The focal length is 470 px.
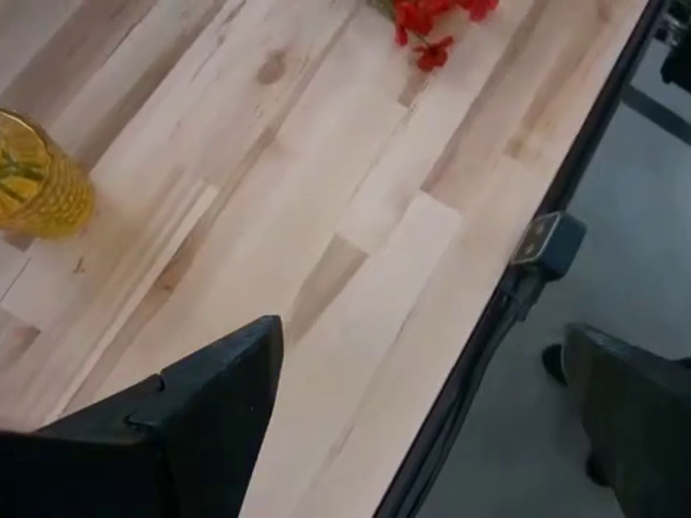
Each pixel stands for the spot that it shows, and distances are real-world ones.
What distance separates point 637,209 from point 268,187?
4.323 ft

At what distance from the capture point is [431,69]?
402 mm

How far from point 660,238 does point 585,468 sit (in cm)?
69.9

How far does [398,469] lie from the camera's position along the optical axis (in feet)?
1.138

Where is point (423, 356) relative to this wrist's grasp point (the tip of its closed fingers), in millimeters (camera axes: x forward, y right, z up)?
(254, 42, -56)

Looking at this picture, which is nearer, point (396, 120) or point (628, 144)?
point (396, 120)

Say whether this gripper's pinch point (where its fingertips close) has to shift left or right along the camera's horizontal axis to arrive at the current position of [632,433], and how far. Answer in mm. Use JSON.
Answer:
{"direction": "right", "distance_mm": 32}

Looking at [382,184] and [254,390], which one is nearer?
[254,390]

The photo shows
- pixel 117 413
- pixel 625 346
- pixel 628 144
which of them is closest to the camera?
pixel 117 413

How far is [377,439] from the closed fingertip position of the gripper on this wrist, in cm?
26.8

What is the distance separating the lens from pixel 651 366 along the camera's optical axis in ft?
0.255

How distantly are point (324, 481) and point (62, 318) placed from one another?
0.222 meters

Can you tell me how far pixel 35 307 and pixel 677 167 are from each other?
1.617 meters

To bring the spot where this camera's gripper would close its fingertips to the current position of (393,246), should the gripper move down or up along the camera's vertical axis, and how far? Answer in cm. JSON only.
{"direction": "up", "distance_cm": 3.0}

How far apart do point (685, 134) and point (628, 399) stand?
1685 millimetres

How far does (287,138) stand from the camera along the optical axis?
0.384 meters

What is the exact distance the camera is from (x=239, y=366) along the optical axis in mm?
85

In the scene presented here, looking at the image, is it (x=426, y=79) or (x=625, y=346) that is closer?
(x=625, y=346)

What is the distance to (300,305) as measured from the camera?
36.2 cm

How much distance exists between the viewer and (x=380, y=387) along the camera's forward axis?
35.6 cm

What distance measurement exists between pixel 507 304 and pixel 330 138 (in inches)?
7.76

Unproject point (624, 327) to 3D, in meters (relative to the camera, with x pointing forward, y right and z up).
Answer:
(1.249, 0.789, -0.194)

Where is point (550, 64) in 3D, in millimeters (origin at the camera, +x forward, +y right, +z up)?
(412, 188, 179)

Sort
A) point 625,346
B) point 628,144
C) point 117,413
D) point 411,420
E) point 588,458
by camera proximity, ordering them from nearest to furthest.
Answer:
point 117,413
point 625,346
point 411,420
point 588,458
point 628,144

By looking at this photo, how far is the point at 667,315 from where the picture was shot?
4.141 ft

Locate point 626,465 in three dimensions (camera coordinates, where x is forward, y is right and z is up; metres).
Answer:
(0.081, 0.052, -0.038)

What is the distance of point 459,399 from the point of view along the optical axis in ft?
1.178
